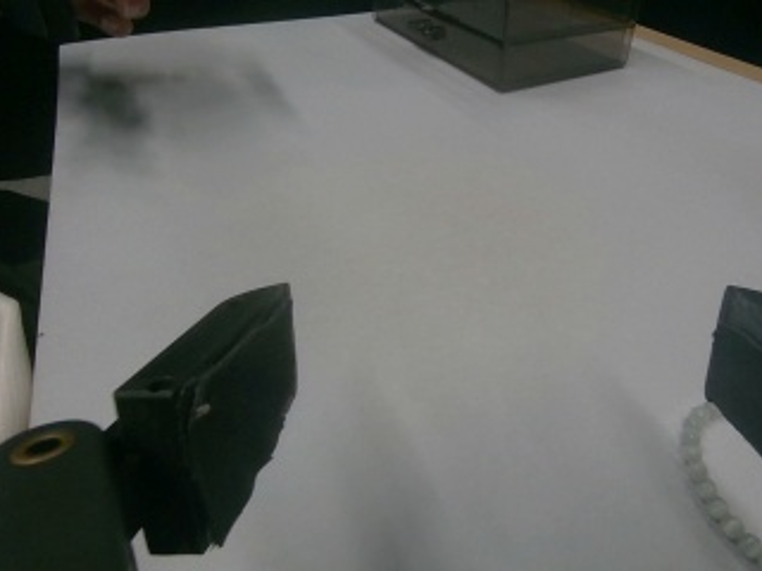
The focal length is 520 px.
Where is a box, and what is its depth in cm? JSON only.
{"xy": [522, 41], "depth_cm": 37.4}
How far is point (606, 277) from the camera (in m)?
0.230
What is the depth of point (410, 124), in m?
0.347
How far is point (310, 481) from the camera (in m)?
0.157
